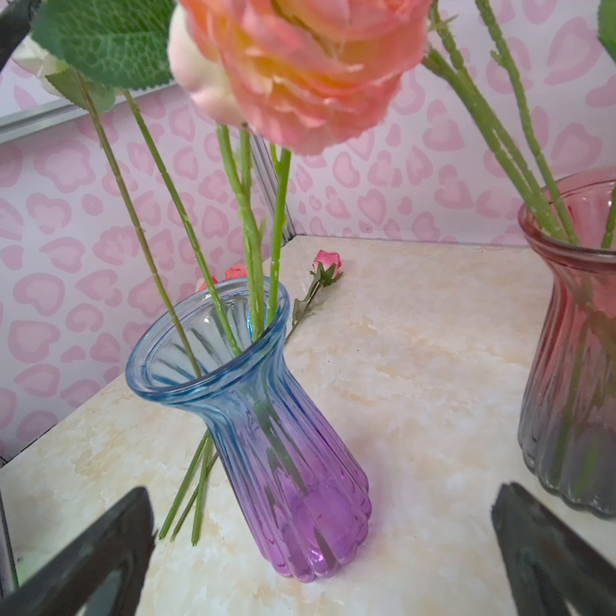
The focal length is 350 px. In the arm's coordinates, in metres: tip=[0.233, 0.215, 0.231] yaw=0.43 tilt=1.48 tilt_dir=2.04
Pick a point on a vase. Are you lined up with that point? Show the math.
Vase: at (292, 470)
Spot straight below the gripper: below the picture
Error right in the picture ≈ -0.057 m
Error up in the picture ≈ 0.088 m
Picture right, in the arm's axes = (cos(yaw), sin(yaw)) = (cos(0.43), sin(0.43)) = (0.909, 0.417)
Picture up, in the arm's axes = (-sin(yaw), cos(yaw)) = (-0.417, 0.909)
Move = error right * picture right + error up * picture up = -0.057 * (0.909, 0.417) + 0.088 * (-0.417, 0.909) = (-0.089, 0.056) m
New position = tip + move = (0.233, 0.215) + (-0.089, 0.056) = (0.144, 0.271) m
Distance to move = sqrt((-0.089)^2 + 0.056^2) = 0.105 m
Lined up (within 0.02 m)? 0.105 >= 0.02, so no
